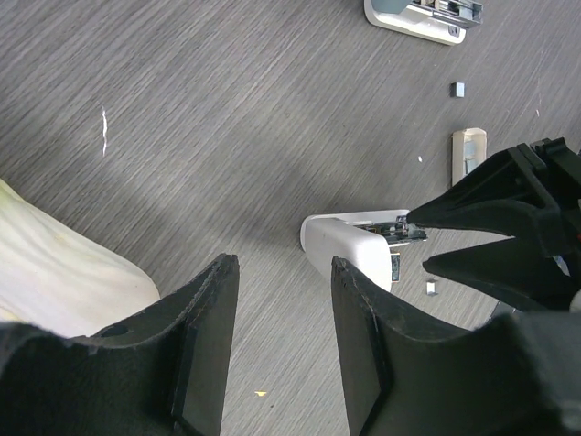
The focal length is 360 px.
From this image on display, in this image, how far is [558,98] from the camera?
0.402 metres

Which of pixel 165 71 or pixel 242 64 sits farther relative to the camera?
pixel 242 64

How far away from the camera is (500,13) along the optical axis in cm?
34.3

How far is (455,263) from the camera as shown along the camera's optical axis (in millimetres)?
247

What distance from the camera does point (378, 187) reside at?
0.942ft

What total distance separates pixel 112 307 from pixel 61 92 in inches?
4.52

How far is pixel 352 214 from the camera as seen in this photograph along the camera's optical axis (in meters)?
0.256

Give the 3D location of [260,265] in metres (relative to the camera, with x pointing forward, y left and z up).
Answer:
(0.244, 0.020, -0.032)

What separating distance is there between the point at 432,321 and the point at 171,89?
0.624ft

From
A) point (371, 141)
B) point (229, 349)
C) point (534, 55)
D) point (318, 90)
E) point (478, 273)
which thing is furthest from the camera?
point (534, 55)

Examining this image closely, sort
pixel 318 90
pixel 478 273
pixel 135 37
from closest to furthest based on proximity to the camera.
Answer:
pixel 135 37 < pixel 478 273 < pixel 318 90

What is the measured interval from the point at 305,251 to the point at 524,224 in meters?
0.135

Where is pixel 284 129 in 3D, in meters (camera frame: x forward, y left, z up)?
(0.244, 0.004, 0.060)

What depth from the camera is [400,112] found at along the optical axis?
0.958ft

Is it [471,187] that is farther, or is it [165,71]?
[471,187]

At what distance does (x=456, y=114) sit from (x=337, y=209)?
0.154m

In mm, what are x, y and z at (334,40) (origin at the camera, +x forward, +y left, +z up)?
(258, -32, 127)

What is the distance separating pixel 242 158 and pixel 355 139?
0.305 ft

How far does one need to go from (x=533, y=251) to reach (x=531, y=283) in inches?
1.21

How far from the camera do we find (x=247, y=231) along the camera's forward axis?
0.238 m

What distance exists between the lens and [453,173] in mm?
326

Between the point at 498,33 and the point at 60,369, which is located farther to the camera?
the point at 498,33

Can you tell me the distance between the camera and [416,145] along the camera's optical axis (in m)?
0.304
